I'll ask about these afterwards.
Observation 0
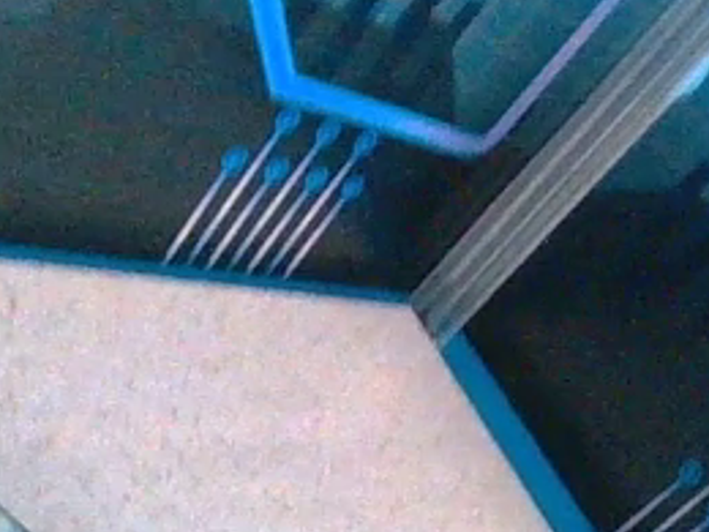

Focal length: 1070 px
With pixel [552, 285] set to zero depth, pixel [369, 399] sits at -5 inches.
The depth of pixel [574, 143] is 33 inches.
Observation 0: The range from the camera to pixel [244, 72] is 26 inches.
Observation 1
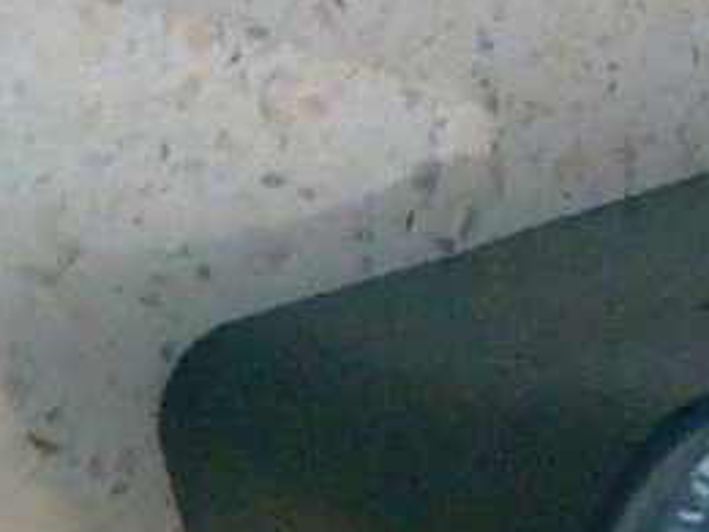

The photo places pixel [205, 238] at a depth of 5 inches.
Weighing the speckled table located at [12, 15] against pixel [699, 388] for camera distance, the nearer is pixel [699, 388].
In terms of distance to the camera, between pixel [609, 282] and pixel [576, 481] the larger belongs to pixel [609, 282].
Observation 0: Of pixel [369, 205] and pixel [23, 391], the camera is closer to pixel [23, 391].
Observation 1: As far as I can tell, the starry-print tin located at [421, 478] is 3 inches from the camera.
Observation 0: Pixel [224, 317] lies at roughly 29 inches from the camera.
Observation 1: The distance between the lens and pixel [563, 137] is 6 inches.
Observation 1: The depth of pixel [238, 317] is 5 inches.
